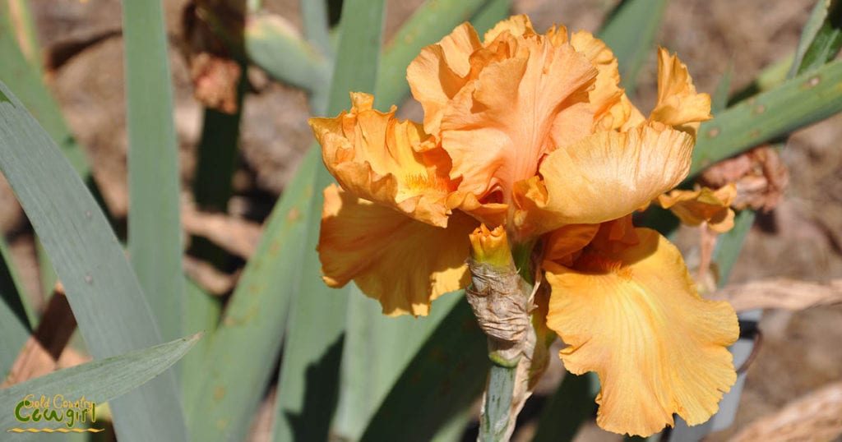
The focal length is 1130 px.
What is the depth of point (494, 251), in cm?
34.1
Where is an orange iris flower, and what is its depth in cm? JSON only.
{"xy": [538, 187], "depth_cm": 34.5}
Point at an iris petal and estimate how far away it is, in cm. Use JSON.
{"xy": [604, 177], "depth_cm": 33.0}
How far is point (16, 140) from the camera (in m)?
0.352
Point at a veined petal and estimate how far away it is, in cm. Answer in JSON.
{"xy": [642, 335], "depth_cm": 34.8}
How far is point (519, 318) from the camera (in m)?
0.352
